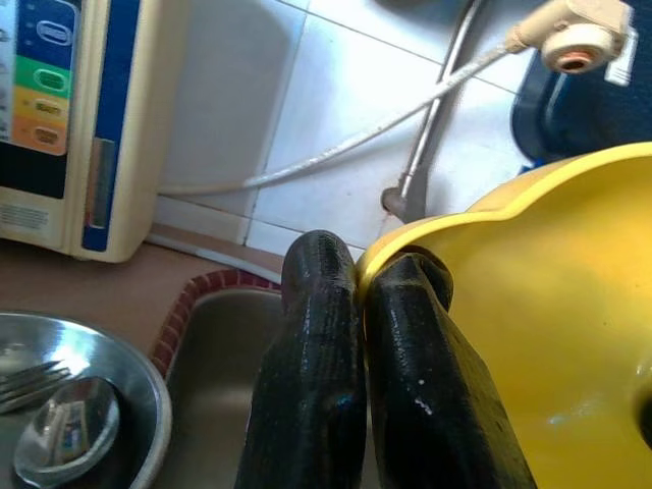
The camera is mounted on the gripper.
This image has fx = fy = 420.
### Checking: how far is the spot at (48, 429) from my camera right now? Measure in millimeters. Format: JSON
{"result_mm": 185}

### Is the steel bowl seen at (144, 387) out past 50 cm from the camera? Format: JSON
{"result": false}

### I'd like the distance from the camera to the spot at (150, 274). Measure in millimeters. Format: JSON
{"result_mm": 372}

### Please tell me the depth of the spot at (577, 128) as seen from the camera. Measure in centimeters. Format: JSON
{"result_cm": 46.9}

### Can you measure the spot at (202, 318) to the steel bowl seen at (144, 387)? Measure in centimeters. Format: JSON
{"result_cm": 16.8}

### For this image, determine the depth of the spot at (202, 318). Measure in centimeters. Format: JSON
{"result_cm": 38.1}

